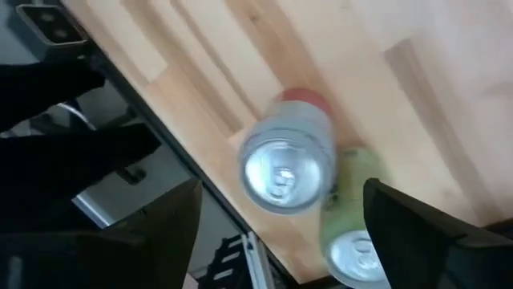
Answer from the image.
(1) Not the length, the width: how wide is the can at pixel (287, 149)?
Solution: 6.3 cm
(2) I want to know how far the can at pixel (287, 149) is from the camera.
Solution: 16.1 cm
